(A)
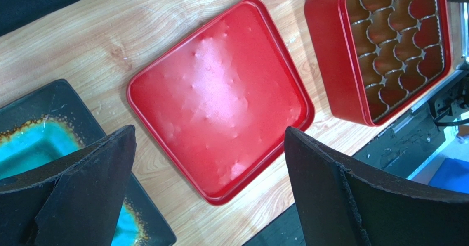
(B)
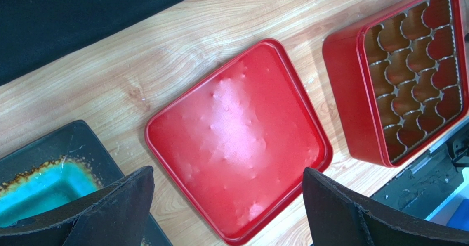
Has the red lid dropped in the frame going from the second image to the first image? no
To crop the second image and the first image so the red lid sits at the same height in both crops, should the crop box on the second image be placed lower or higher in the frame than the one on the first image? lower
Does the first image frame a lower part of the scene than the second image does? yes
